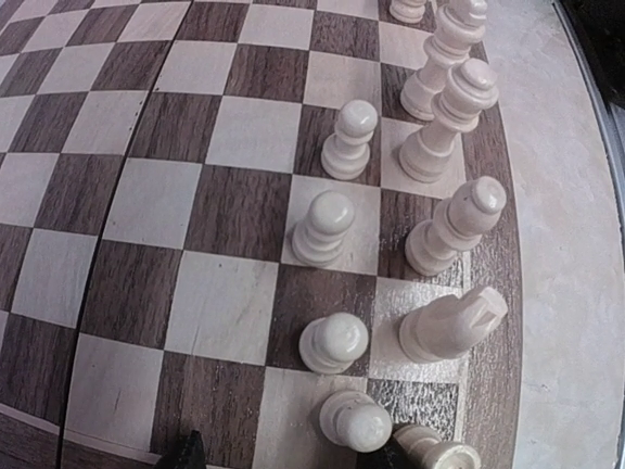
Operator: Is the bishop located at (455, 226) less than 0.042 metres away from the gripper tips or not?
Robot: No
Operator: Which way is the knight located at (449, 324) from the hand, and how far along each of the hand's axes, in m? Round it. Reply in plain English.
Robot: Move the gripper 0.04 metres to the right, 0.04 metres up and 0.00 metres forward.
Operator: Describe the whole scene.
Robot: A wooden chessboard with dark brown and pale squares lies on a light-coloured surface. Cream chess pieces stand along its right side, with pawns in front of the taller pieces, while the squares to the left are empty.
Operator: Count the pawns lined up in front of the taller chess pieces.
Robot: There are four pawns.
